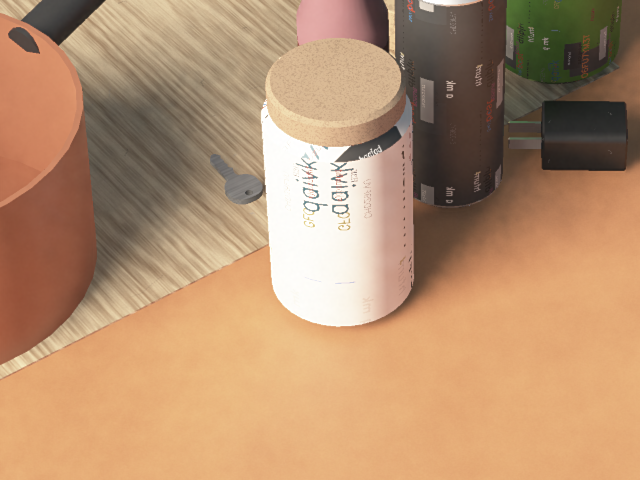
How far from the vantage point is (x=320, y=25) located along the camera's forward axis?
1168mm

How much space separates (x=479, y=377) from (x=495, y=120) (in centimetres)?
13.3

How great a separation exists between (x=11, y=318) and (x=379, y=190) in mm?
182

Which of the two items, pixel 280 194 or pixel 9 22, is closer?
pixel 280 194

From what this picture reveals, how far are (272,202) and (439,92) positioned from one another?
10.2 cm

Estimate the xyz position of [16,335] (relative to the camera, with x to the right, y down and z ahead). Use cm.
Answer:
(-14.2, 4.5, 113.6)

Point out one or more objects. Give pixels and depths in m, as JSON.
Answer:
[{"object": "key", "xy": [237, 184], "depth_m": 1.224}]

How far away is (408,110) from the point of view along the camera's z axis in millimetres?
1099

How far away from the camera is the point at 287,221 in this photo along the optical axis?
1114 millimetres

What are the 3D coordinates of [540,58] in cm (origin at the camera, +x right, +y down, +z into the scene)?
(11.4, -9.4, 126.2)

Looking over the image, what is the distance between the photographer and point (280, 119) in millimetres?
1079

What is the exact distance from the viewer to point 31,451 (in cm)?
110.3

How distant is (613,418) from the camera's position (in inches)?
43.52

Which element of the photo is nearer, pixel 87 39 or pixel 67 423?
pixel 67 423

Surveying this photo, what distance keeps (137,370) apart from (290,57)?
16.5 cm

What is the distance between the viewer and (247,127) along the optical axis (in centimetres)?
126.2

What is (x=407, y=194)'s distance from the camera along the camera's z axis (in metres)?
1.117
